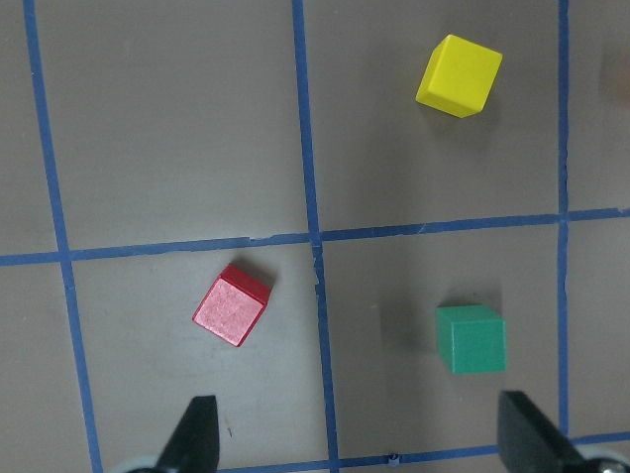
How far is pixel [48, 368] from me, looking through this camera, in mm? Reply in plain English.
The camera sees pixel [48, 368] at a depth of 451 millimetres.
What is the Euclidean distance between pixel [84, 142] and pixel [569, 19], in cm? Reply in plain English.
Between pixel [84, 142] and pixel [569, 19], the distance is 45.9 centimetres.
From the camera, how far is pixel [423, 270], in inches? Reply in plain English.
From where the picture was taken, pixel [423, 270] is about 17.6 inches away.
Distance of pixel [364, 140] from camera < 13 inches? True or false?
False.
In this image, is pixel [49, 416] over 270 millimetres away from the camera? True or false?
True.
